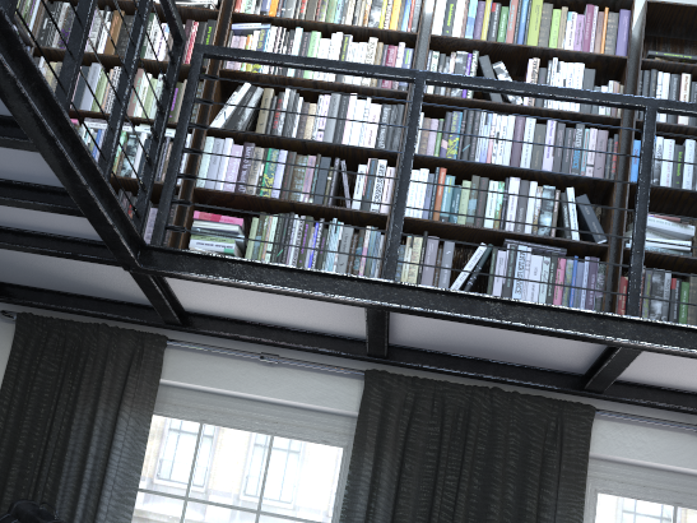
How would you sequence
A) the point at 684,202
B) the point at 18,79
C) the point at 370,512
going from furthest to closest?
1. the point at 684,202
2. the point at 370,512
3. the point at 18,79

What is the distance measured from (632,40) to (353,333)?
188 centimetres

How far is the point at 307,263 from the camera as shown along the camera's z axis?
474cm

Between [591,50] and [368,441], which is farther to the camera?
[591,50]

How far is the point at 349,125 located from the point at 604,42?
1159 millimetres

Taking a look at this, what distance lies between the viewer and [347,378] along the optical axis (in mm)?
4846

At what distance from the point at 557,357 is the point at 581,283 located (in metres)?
0.33

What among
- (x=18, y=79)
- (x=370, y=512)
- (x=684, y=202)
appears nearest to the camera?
(x=18, y=79)

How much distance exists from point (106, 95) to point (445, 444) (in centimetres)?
213

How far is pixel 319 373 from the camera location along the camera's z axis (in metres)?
4.85

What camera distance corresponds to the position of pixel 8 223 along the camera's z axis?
4.04 meters

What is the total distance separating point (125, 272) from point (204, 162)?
2.33 feet

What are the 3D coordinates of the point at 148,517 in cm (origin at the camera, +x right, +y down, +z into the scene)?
(-86, 110, 483)

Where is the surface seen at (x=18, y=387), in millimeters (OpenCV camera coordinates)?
(-1411, 538, 4738)

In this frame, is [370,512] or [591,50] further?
[591,50]

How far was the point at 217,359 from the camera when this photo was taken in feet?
16.0

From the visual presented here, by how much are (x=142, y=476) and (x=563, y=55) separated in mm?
2592

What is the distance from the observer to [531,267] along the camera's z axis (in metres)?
4.70

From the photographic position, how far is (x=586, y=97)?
4.19m

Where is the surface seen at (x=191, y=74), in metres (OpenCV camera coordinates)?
(-0.60, -0.71, 4.26)

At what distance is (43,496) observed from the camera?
15.1 ft

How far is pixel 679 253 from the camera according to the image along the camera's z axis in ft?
15.4
